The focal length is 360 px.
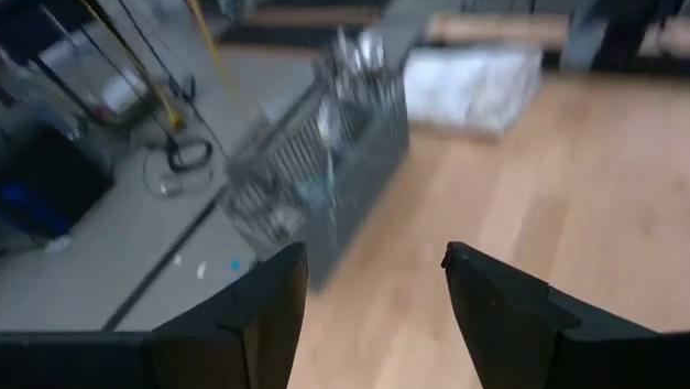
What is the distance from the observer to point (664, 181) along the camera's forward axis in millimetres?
457

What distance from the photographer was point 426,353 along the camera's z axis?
15.69 inches

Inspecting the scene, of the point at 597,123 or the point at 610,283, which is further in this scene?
the point at 597,123

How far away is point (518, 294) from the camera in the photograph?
70 millimetres

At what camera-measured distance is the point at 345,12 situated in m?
2.846

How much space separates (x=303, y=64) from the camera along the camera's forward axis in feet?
8.226

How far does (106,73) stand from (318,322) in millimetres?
3079

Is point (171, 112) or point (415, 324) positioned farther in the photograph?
point (171, 112)

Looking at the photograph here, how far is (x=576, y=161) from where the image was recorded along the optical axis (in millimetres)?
510

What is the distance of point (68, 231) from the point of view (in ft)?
6.608

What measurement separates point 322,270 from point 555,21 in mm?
690

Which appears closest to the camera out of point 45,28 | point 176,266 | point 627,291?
point 627,291

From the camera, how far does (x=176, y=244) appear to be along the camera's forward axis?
1.756 meters

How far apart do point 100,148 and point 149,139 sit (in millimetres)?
334

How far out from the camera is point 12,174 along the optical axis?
1.752m

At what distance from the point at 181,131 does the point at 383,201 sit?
7.162ft

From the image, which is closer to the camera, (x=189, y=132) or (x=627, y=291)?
(x=627, y=291)

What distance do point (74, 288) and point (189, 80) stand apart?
1.619 metres

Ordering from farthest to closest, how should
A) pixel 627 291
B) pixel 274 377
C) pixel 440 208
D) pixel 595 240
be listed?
1. pixel 440 208
2. pixel 595 240
3. pixel 627 291
4. pixel 274 377

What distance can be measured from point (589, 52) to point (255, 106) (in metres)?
2.023

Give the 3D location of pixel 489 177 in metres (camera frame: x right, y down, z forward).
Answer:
(0.215, -0.025, 0.529)

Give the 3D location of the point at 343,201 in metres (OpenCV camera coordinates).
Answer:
(-0.001, 0.009, 0.454)

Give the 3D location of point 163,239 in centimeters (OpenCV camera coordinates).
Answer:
(-92.0, 22.9, 180.3)
